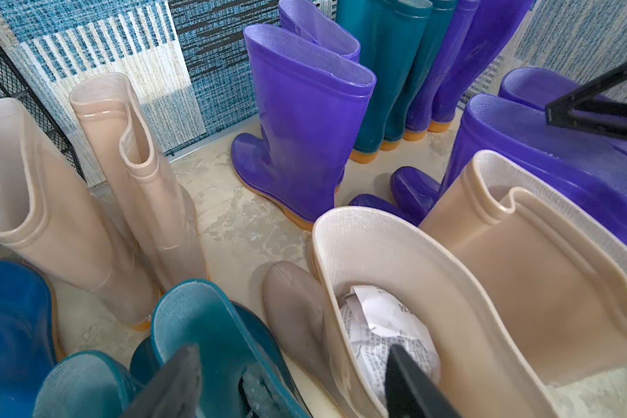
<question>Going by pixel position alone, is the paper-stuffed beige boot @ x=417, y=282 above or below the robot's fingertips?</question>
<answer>above</answer>
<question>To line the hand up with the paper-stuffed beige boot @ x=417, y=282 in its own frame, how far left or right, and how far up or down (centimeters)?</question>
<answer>9 cm to the right, then 7 cm down</answer>
